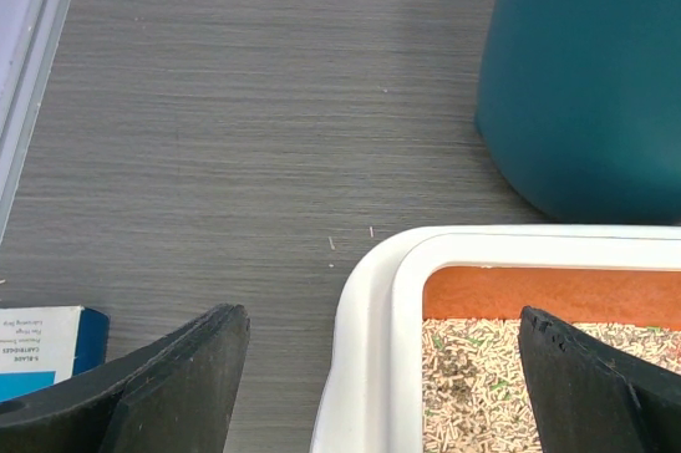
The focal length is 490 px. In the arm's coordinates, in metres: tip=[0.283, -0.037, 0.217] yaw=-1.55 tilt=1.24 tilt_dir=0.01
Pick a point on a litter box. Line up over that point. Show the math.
Litter box: pixel (675, 278)
Where the gripper would land: (378, 343)
Gap right in the picture ≈ 0.145 m
Gap up in the picture ≈ 0.039 m
Picture right, in the arm's axes = (cos(yaw), sin(yaw)) = (cos(-1.55), sin(-1.55)) = (0.021, -1.000)
Picture up, in the arm's axes = (-sin(yaw), cos(yaw)) = (1.000, 0.021)
Move = gap right * picture right + gap up * picture up = 0.145 * (0.021, -1.000) + 0.039 * (1.000, 0.021) = (0.042, -0.144) m
Target = tip + move = (0.283, -0.037) + (0.042, -0.144) = (0.325, -0.181) m
Distance to move = sqrt(0.042^2 + (-0.144)^2) = 0.150 m
Lined up already (within 0.02 m)? 0.150 >= 0.02, so no
